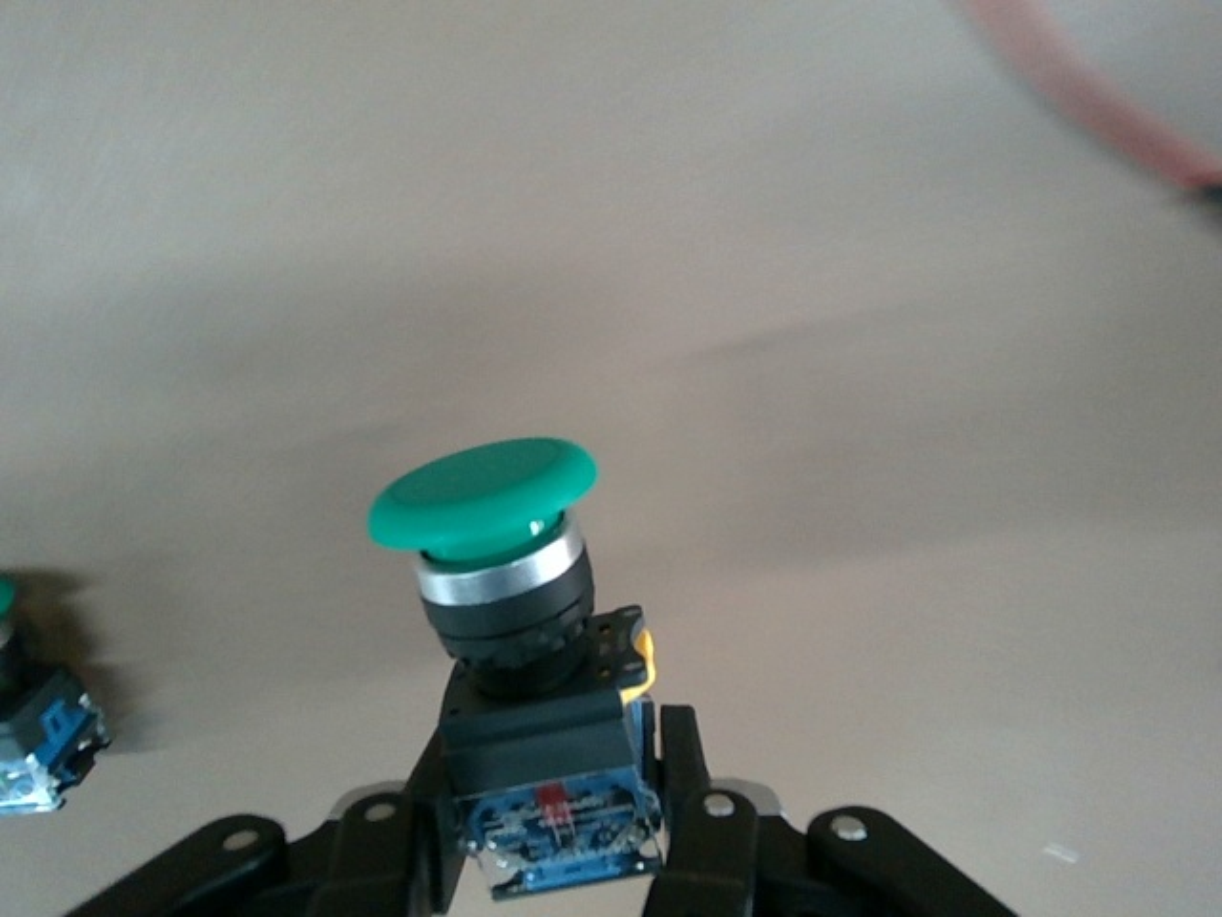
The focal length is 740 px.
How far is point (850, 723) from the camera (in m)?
0.283
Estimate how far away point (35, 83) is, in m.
0.189
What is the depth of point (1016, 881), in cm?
32.2
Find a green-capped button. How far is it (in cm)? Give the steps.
Location: (489, 501)
Edge pixels: (372, 533), (594, 477)
Size in the image = √((594 - 372)² + (533 - 477)²) = 229 px
Real size ≈ 3.8 cm
Distance from the camera = focal length × real size / size in the image = 740 × 3.8 / 229 = 12.3 cm
